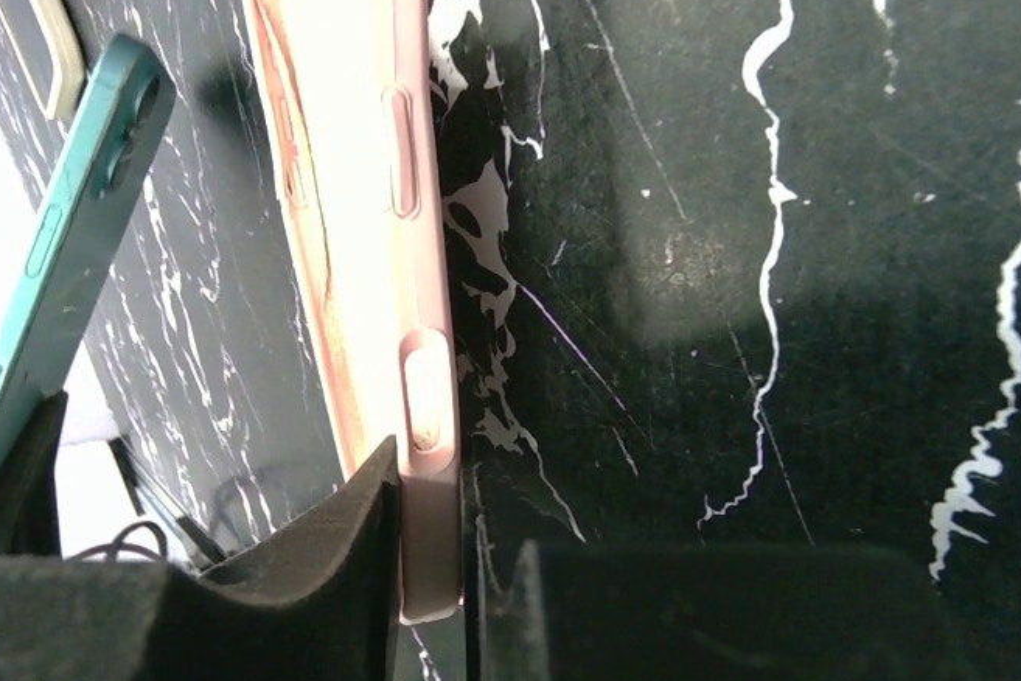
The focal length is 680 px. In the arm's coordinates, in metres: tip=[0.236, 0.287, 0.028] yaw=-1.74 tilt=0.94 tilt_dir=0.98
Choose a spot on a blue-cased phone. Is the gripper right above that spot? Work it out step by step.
Blue-cased phone: at (126, 103)
Spot straight below the gripper: (482, 426)
Error right in the picture ≈ -0.093 m
Error up in the picture ≈ 0.063 m
Picture right, in the arm's axes = (cos(yaw), sin(yaw)) = (cos(-1.74), sin(-1.74)) = (-0.168, -0.986)
Picture up, in the arm's axes = (-sin(yaw), cos(yaw)) = (0.986, -0.168)
Move = error right × picture right + error up × picture up = -0.093 × (-0.168, -0.986) + 0.063 × (0.986, -0.168) = (0.078, 0.081) m
New position = tip + move = (0.236, 0.287) + (0.078, 0.081) = (0.314, 0.368) m
Length of the move = √(0.078² + 0.081²) = 0.112 m
Lined up (within 0.02 m)? 0.112 ≥ 0.02, so no
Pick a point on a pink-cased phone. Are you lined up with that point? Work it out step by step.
Pink-cased phone: at (342, 67)
Spot straight below the gripper: (482, 426)
Error right in the picture ≈ -0.039 m
Error up in the picture ≈ 0.073 m
Picture right, in the arm's axes = (cos(yaw), sin(yaw)) = (cos(-1.74), sin(-1.74)) = (-0.168, -0.986)
Picture up, in the arm's axes = (-sin(yaw), cos(yaw)) = (0.986, -0.168)
Move = error right × picture right + error up × picture up = -0.039 × (-0.168, -0.986) + 0.073 × (0.986, -0.168) = (0.079, 0.026) m
New position = tip + move = (0.236, 0.287) + (0.079, 0.026) = (0.315, 0.313) m
Length of the move = √(0.079² + 0.026²) = 0.083 m
Lined up (within 0.02 m)? 0.083 ≥ 0.02, so no
